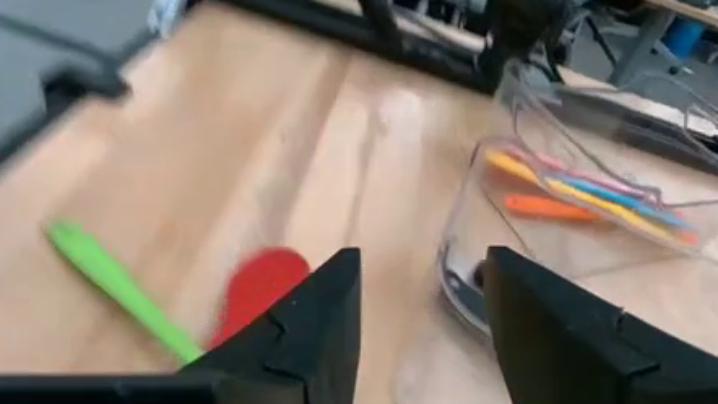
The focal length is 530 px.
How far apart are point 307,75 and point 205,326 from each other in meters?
0.320

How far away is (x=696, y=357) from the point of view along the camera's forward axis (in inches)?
2.42

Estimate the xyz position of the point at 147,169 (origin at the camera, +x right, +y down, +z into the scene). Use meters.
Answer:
(-0.154, -0.024, 0.382)

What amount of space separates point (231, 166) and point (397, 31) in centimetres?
30.2

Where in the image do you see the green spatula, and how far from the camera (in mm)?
[114,287], 297 mm

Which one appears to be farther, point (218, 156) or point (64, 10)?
point (64, 10)

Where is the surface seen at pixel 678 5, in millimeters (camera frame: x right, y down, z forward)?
(1223, -753, 1930)

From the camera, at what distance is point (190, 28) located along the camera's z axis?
1.802 ft

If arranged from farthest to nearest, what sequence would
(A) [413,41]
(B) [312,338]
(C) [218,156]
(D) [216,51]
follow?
(A) [413,41]
(D) [216,51]
(C) [218,156]
(B) [312,338]

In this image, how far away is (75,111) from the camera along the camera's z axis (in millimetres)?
404

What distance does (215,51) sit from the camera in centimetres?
53.2

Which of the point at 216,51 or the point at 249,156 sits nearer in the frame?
the point at 249,156

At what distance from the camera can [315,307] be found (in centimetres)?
7.7

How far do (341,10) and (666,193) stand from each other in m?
0.440

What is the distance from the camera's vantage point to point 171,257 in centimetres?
33.3

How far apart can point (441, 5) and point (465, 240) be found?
73.75 inches

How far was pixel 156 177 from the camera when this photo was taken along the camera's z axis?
1.240 feet

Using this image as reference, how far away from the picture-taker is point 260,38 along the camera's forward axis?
0.577 metres
